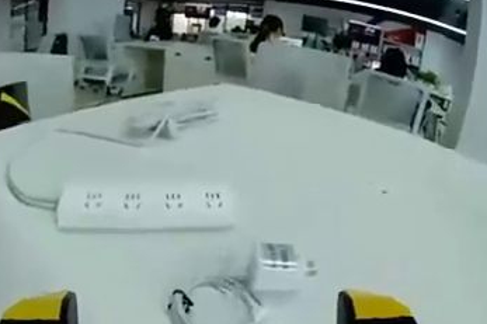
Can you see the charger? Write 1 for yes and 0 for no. 1
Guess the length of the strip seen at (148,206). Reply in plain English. The true length of the strip seen at (148,206), not its pixel size, is 21 cm.
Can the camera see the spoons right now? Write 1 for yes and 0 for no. 0
